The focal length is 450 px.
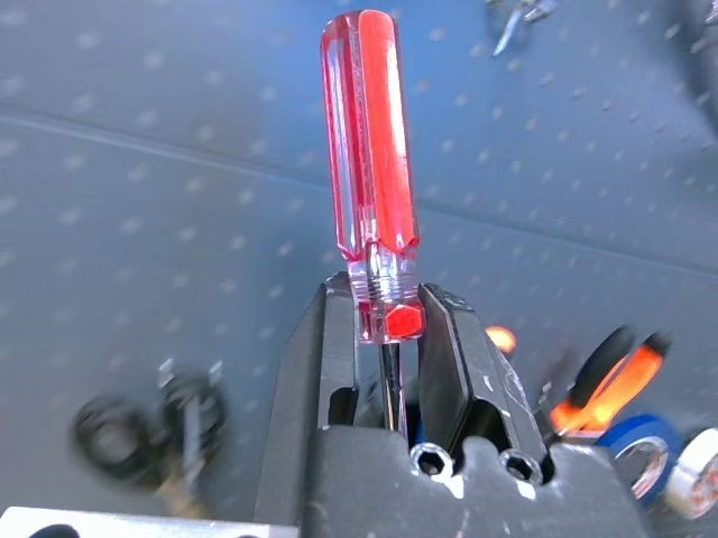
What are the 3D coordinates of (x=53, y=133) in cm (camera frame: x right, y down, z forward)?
(-12.8, -5.8, 18.6)

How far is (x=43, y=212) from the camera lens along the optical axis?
0.638 ft

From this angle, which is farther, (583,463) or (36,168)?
(36,168)

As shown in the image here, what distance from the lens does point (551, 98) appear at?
0.822ft

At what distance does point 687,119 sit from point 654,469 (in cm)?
30.4

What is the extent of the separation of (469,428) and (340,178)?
68 millimetres

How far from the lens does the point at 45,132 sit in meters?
0.185

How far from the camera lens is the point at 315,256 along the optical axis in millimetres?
239

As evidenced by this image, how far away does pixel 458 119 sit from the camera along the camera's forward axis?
0.238 metres

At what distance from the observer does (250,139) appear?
21.0 centimetres

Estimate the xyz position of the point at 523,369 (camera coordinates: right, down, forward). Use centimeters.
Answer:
(12.0, 7.0, 31.5)

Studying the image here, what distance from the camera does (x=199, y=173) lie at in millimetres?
208

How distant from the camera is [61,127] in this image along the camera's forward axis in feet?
0.609

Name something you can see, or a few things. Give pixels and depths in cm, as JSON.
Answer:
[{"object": "screwdriver", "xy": [370, 147], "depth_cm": 11.1}, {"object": "black-handled scissors", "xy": [136, 426], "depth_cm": 20.9}, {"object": "pegboard", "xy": [583, 135], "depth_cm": 26.5}]

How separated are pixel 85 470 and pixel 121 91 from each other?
20.0 cm

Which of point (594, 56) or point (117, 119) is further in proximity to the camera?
point (594, 56)

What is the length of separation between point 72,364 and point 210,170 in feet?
0.395

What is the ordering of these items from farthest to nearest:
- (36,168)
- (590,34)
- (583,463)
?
(590,34) → (36,168) → (583,463)
